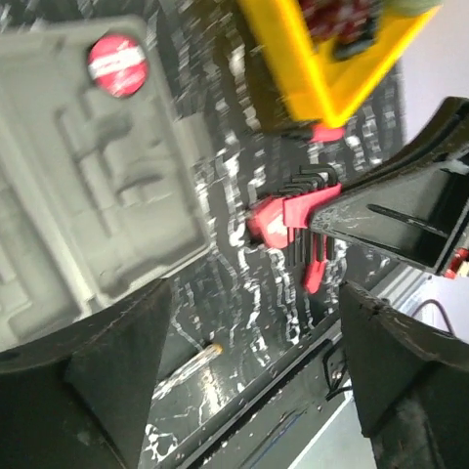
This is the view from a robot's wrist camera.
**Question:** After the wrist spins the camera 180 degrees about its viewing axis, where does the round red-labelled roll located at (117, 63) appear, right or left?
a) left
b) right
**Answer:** b)

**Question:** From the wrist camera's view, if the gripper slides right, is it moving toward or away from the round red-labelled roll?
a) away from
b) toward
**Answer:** a)

